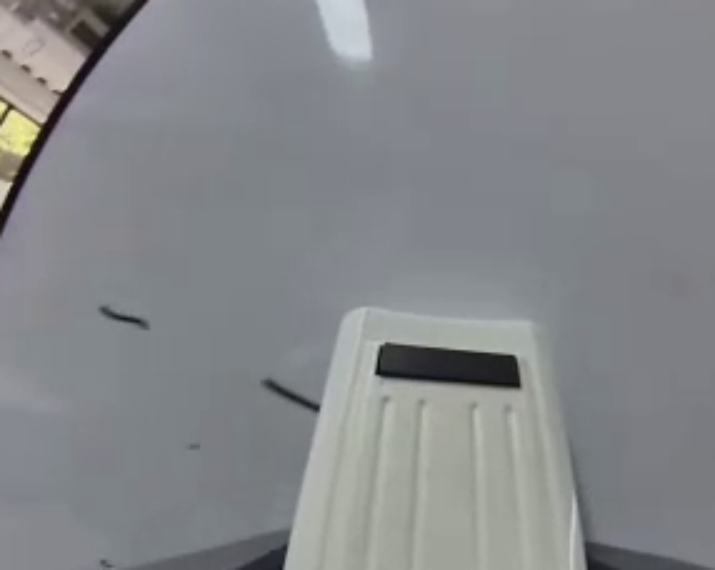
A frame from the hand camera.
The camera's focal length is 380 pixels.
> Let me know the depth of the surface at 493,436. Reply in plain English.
In this image, the depth of the surface at 493,436 is roughly 8.1 centimetres.
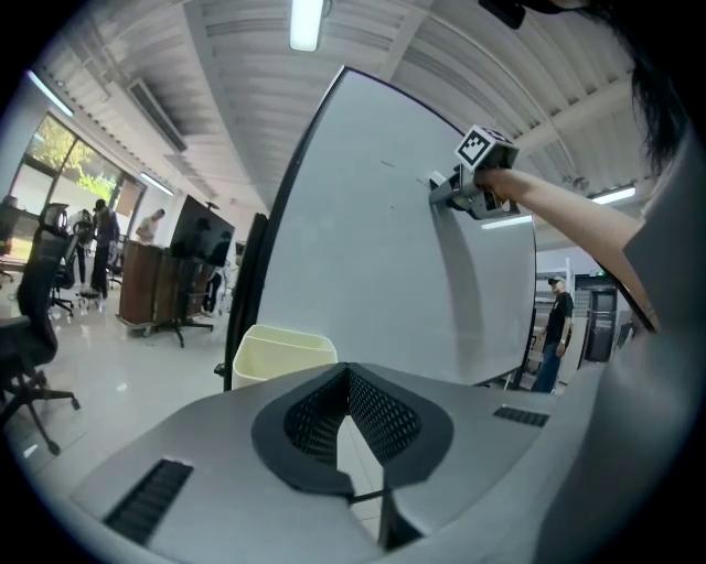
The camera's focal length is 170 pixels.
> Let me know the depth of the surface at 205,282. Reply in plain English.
In this image, the depth of the surface at 205,282 is roughly 214.2 centimetres.
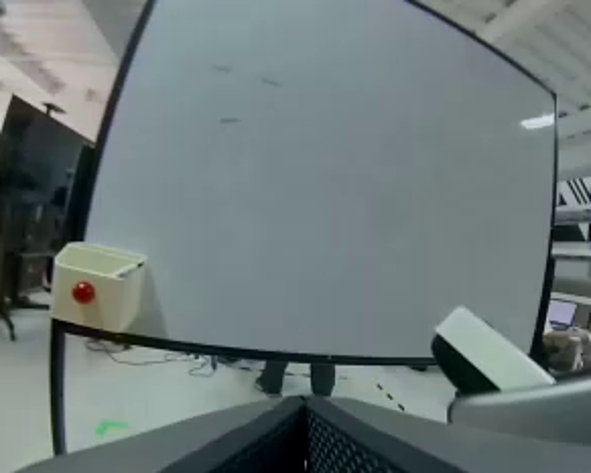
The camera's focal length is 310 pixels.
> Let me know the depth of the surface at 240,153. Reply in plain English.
In this image, the depth of the surface at 240,153 is roughly 54.4 centimetres.
